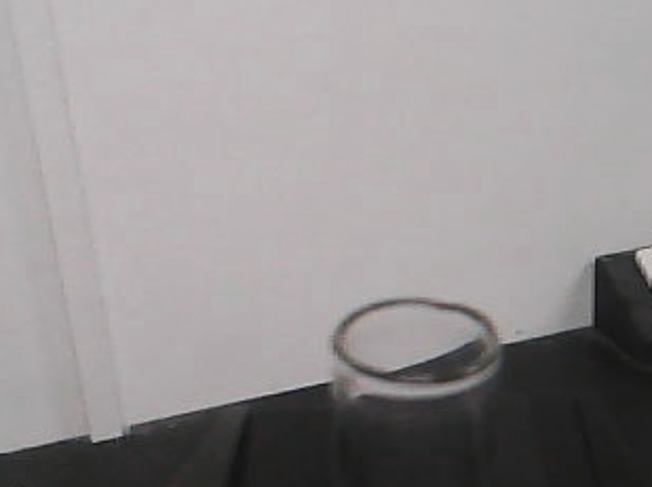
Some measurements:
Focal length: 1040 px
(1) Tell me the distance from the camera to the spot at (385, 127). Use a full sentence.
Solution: The distance from the camera to the spot at (385, 127) is 0.817 metres.
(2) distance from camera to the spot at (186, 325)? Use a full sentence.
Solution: Seen from the camera, the spot at (186, 325) lies at a depth of 0.827 metres.
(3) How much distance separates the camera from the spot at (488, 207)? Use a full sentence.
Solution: Along the camera's viewing axis, the spot at (488, 207) is 0.864 metres out.
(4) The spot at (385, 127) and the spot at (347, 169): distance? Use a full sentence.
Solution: Measured point to point, the spot at (385, 127) and the spot at (347, 169) are 0.045 metres apart.
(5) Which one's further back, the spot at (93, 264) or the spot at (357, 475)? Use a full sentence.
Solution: Comparing how far the spot at (93, 264) and the spot at (357, 475) are from the camera, the farther is the spot at (93, 264).
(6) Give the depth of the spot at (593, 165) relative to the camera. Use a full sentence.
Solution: Along the camera's viewing axis, the spot at (593, 165) is 0.877 metres out.
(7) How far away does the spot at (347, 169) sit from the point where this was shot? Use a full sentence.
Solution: Seen from the camera, the spot at (347, 169) lies at a depth of 0.820 metres.
